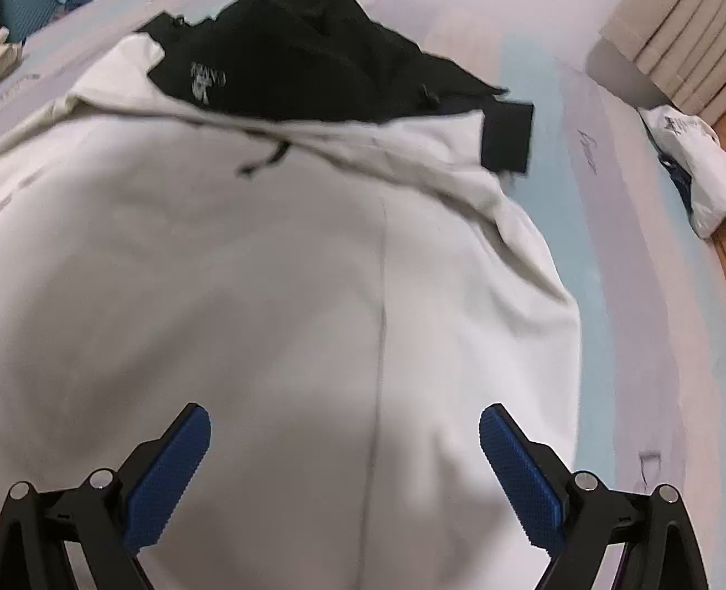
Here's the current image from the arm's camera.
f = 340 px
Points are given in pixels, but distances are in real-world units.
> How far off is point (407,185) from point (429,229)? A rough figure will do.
around 5 centimetres
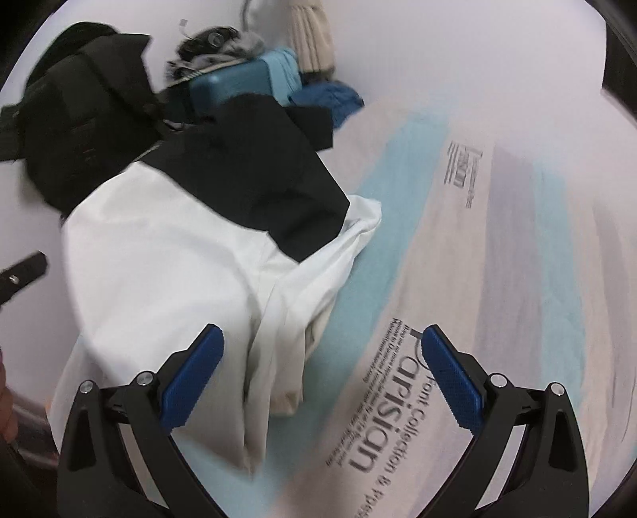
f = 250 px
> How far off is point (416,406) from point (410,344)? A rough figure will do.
around 7 centimetres
